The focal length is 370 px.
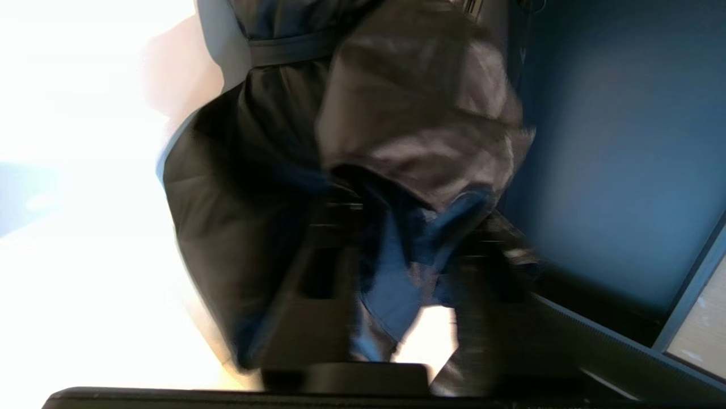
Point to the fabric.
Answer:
(420,102)

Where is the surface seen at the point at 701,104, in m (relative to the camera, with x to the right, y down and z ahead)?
(0.294, -0.090, 0.314)

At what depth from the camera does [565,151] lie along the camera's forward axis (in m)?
0.414

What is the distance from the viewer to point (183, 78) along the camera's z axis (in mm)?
138

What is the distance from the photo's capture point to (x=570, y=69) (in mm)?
369

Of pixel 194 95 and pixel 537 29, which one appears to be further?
pixel 537 29

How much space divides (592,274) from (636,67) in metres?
0.258

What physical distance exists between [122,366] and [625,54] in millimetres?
509

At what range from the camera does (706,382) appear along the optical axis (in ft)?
1.399

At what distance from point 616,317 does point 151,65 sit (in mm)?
558

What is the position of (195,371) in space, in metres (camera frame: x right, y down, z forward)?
(-0.158, 0.154, 0.340)

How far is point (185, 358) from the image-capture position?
0.326m

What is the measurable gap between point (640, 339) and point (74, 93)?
23.26 inches

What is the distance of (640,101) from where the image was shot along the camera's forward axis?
0.343 metres

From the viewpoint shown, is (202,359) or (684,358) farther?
(684,358)

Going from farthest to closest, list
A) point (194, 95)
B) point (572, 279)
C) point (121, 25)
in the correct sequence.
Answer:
point (572, 279) → point (194, 95) → point (121, 25)

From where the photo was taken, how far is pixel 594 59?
1.153 ft

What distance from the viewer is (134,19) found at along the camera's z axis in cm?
11.8
